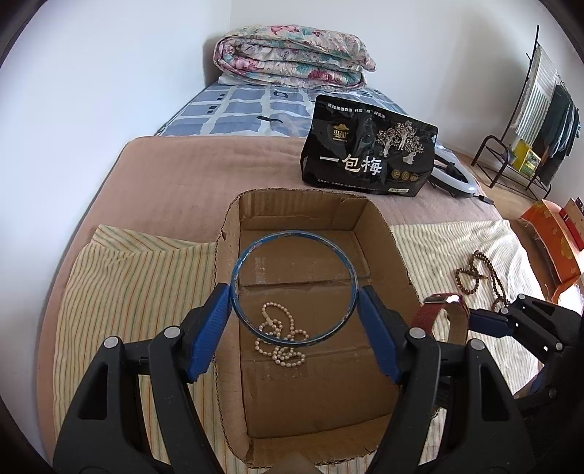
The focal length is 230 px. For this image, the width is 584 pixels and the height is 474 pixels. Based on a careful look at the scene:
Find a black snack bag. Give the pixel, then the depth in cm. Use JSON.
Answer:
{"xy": [369, 153], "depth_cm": 34.1}

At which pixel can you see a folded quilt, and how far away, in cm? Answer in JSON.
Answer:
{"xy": [292, 62], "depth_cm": 81.1}

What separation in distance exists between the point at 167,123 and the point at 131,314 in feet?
1.935

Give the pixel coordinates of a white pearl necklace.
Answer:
[281, 346]

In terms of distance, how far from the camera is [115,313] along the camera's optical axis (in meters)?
0.179

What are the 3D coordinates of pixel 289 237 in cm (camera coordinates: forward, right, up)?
(28.4, -0.4, -0.8)

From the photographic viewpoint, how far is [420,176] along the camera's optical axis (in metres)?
0.357

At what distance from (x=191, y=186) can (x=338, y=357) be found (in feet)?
1.052

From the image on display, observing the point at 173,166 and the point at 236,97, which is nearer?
the point at 173,166

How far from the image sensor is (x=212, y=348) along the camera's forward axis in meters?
0.081

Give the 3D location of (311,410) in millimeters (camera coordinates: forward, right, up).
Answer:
(155, 17, -163)

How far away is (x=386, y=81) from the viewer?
4.142ft

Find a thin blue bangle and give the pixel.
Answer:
[256,243]

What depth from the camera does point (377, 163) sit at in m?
0.350

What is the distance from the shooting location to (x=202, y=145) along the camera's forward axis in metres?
0.417

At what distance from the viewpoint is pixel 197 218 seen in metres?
0.292

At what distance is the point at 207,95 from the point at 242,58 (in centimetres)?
24.5

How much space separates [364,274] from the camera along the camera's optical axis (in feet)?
0.852

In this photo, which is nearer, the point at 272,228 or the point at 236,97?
the point at 272,228

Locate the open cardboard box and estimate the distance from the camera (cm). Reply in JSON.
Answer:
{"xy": [234, 219], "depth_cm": 24.2}

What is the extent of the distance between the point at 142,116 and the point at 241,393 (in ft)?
1.976

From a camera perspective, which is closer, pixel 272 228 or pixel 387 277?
pixel 387 277
